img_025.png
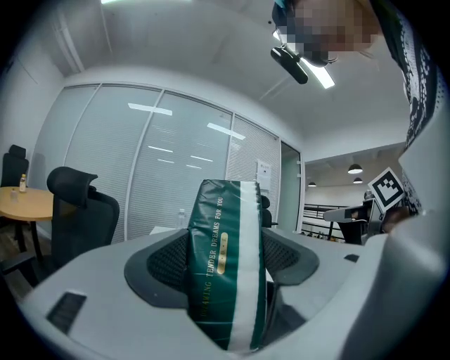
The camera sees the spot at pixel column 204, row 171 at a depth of 1.3 metres.
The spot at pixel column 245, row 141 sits 1.6 metres from the camera.
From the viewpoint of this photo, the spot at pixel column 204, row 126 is 1.3 metres away.
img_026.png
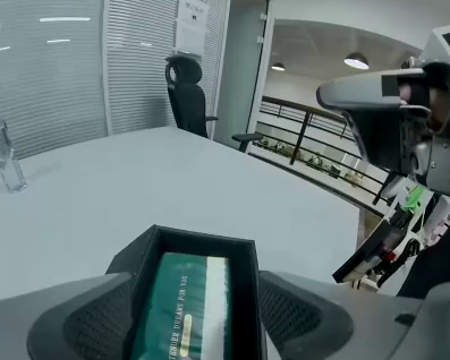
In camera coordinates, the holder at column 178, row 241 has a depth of 0.2 metres.
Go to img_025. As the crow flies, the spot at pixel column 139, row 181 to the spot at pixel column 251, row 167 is 1.5 metres.
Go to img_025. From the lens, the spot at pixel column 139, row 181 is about 1.0 metres away.
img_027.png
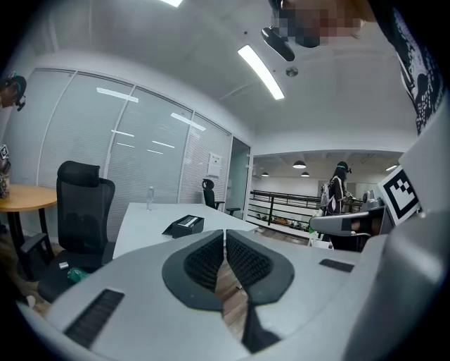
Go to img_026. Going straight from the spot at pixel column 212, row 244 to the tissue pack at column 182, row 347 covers 0.1 metres.
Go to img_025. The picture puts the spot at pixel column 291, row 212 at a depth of 2.2 metres.
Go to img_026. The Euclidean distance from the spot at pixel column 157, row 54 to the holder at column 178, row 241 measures 1.3 metres.
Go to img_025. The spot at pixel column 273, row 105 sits 2.0 metres from the camera.
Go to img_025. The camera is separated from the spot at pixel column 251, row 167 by 1.6 metres.
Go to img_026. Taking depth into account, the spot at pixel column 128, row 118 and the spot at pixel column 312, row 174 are 2.8 metres apart.
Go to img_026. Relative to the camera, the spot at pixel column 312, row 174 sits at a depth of 2.8 metres.
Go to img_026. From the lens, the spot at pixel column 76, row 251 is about 0.2 metres away.
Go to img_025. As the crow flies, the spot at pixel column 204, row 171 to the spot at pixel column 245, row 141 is 0.8 metres.
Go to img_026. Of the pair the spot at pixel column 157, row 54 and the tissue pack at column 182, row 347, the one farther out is the spot at pixel column 157, row 54.
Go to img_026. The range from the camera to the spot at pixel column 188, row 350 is 0.1 metres.
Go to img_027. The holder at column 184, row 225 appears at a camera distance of 0.5 metres.
